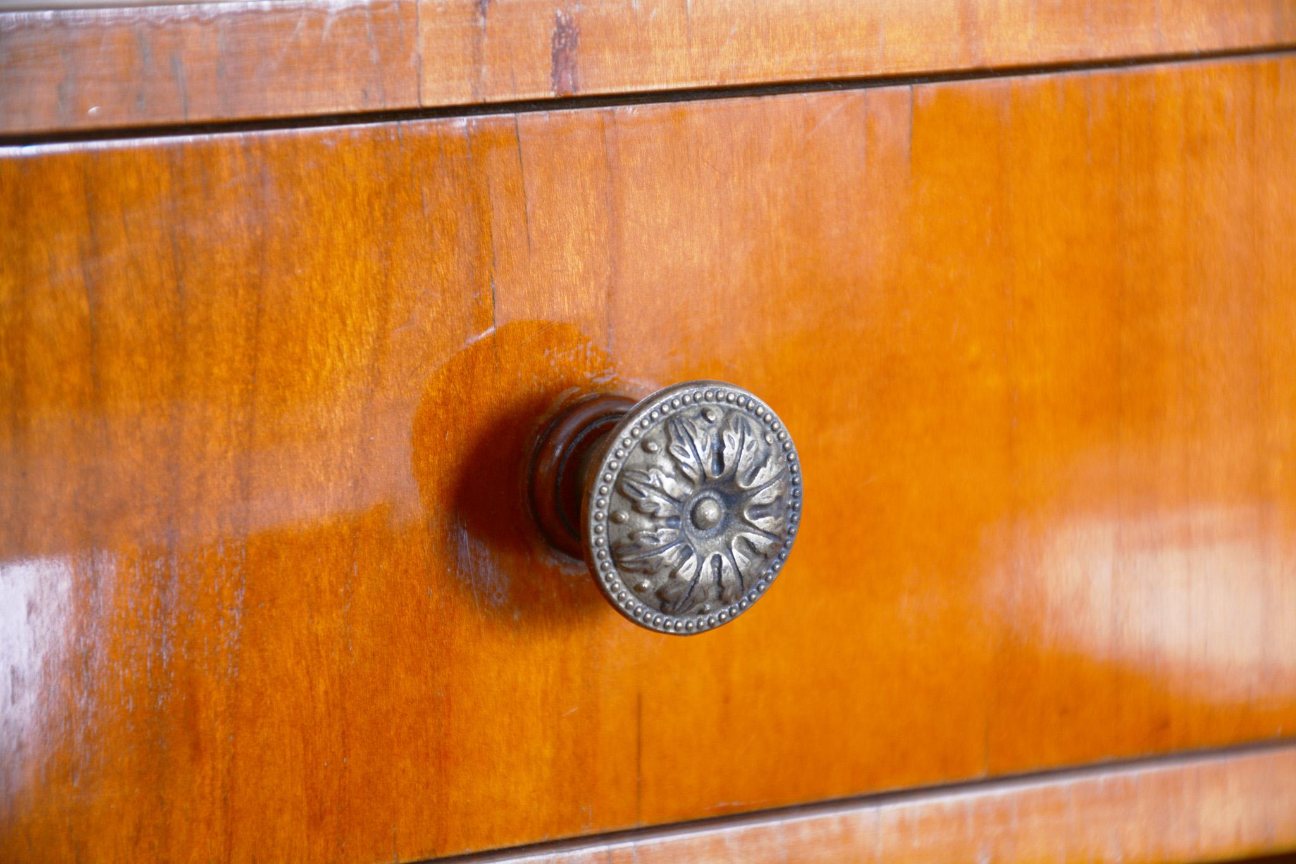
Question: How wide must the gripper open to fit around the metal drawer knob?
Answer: Somewhere near 1.2 inches.

